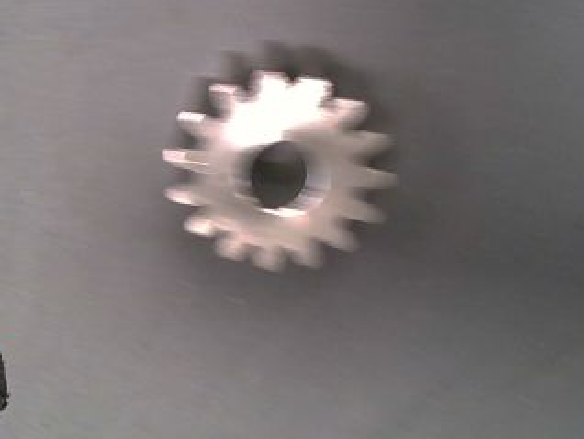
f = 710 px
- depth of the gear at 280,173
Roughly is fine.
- 0.15 meters
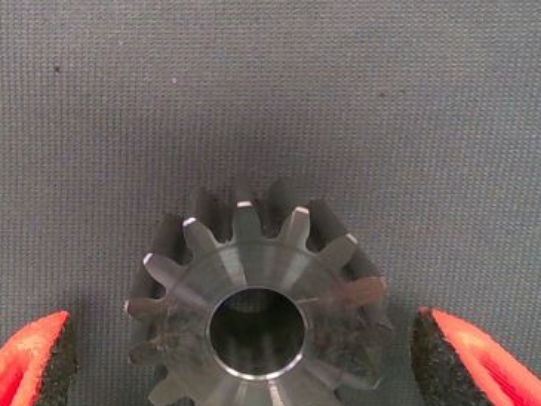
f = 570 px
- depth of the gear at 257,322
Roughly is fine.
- 0.10 meters
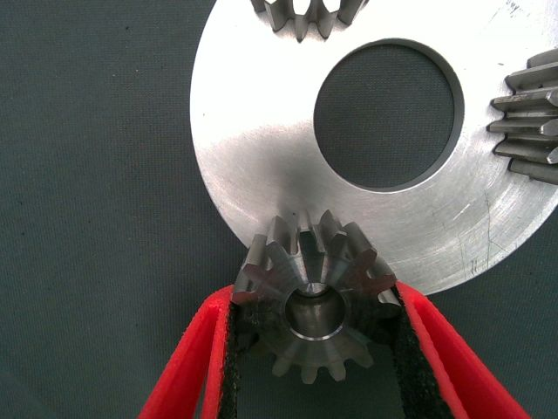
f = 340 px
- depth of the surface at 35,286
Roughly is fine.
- 0.15 meters
